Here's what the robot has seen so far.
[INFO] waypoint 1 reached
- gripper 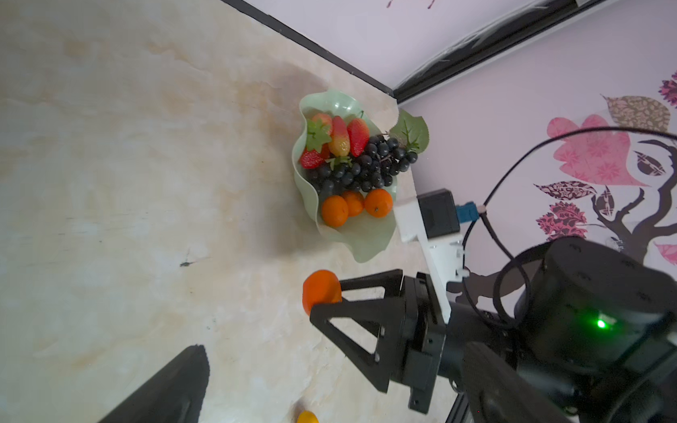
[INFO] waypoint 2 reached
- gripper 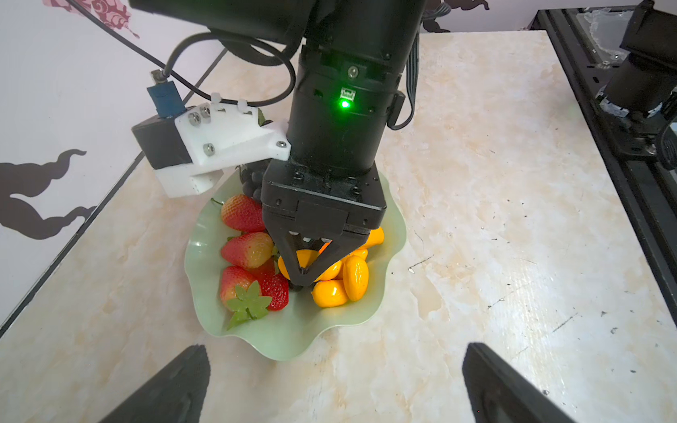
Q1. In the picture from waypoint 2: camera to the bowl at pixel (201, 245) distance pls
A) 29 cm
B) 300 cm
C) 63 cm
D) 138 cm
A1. A

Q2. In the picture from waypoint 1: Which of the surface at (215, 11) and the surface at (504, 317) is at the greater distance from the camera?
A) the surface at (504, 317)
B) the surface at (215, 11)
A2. B

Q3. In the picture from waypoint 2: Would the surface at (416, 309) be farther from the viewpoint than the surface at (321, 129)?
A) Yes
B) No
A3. A

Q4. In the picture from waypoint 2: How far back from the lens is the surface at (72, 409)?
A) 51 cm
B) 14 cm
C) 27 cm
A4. C

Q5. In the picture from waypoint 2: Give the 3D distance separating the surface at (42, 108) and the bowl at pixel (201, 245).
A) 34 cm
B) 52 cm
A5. A

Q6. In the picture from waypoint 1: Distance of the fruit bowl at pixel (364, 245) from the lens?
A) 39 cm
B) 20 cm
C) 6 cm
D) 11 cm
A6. A

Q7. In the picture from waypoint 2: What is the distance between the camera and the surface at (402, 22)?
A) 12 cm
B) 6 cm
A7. A

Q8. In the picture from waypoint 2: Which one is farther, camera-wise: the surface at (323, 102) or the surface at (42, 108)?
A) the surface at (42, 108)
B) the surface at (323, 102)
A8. A

